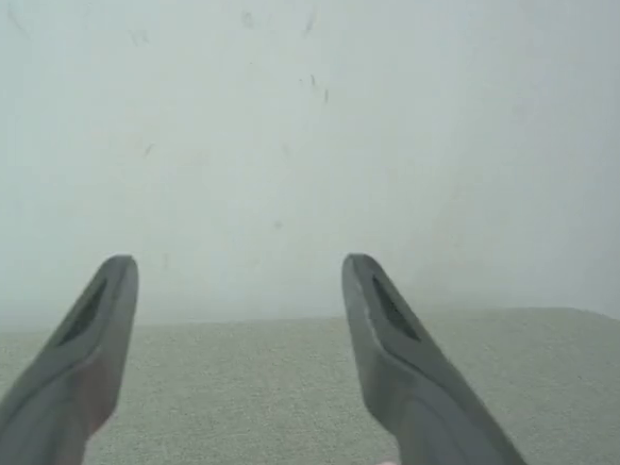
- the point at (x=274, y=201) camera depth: 590 millimeters
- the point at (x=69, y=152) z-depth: 479 millimeters
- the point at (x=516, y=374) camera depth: 496 millimeters
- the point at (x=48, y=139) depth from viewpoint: 465 millimeters
